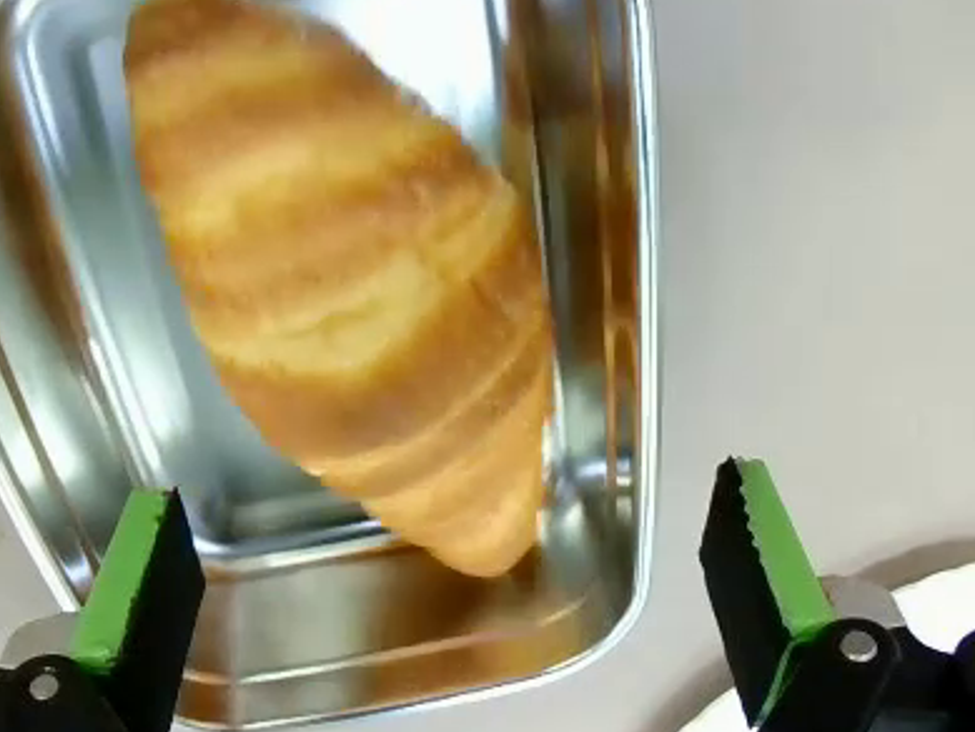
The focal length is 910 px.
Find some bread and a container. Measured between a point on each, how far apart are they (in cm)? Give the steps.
Bread: pixel (337, 307), depth ≈ 16.1 cm
Container: pixel (595, 21), depth ≈ 15.0 cm
Gap across the image ≈ 6.6 cm
Depth gap = 16.1 - 15.0 = 1.1 cm
Distance = √(gap across the image² + depth gap²) = √(6.6² + 1.1²) = 6.7 cm
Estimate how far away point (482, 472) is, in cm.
18.0
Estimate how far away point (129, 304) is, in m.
0.206
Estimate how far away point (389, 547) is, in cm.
23.9
